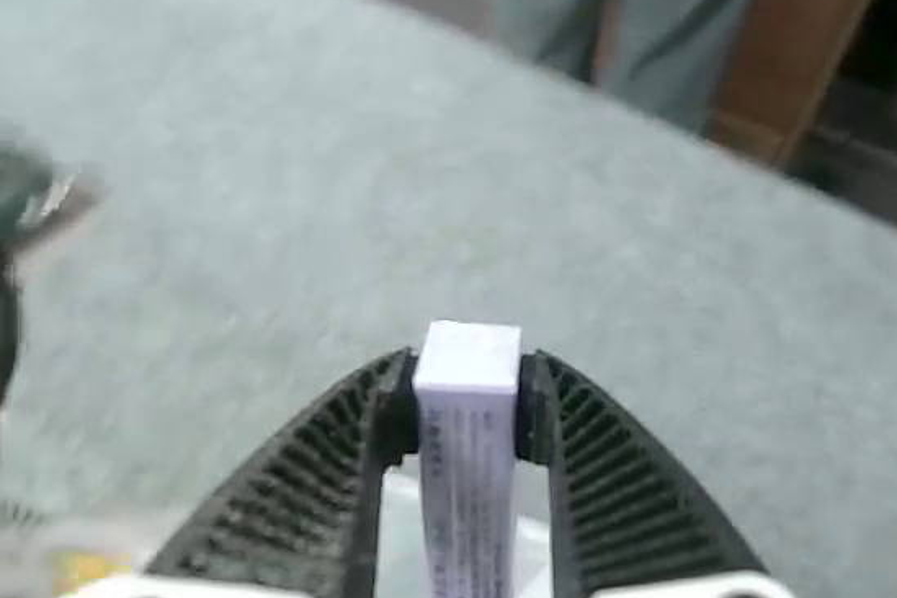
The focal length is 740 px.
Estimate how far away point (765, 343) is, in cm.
40.7
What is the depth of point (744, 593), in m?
0.08
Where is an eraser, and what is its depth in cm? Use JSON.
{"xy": [466, 528], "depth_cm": 14.0}
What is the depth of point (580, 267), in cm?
43.3
